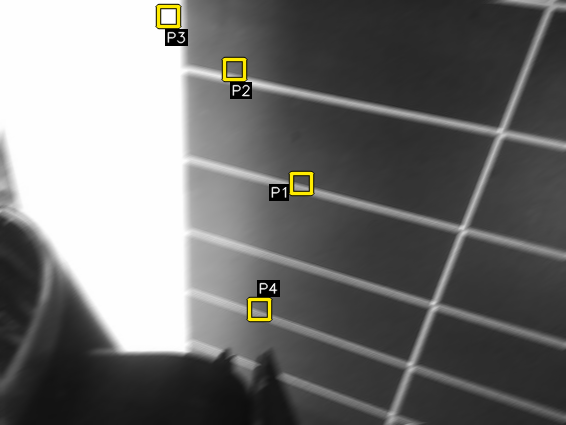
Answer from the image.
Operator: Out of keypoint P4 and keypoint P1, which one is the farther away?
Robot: Keypoint P4.
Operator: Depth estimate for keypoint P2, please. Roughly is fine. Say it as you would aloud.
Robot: Thirty-one centimetres.
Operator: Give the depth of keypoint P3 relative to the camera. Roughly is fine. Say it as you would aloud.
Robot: Twenty-nine centimetres.
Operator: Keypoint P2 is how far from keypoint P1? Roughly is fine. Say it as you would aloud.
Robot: Ten centimetres.
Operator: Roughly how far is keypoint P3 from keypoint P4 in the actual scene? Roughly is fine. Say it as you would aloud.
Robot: Twenty-seven centimetres.
